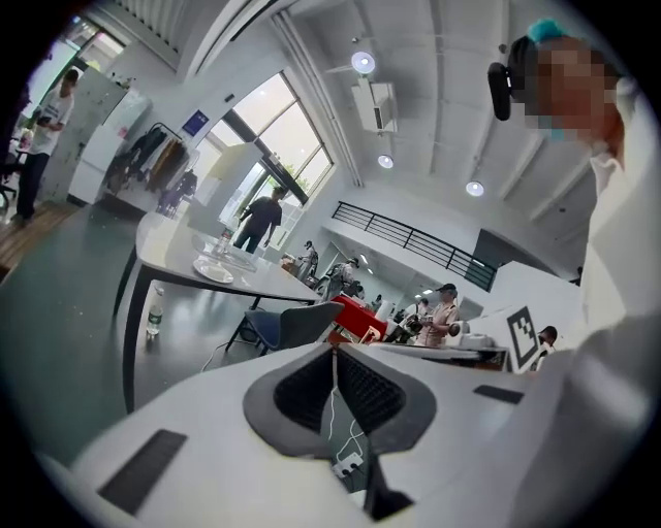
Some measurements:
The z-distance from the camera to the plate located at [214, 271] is 0.46 m.
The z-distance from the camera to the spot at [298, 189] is 4.66 m.
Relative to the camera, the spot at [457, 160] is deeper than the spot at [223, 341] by 2.56 m.
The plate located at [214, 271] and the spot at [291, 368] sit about 0.55 m from each other.
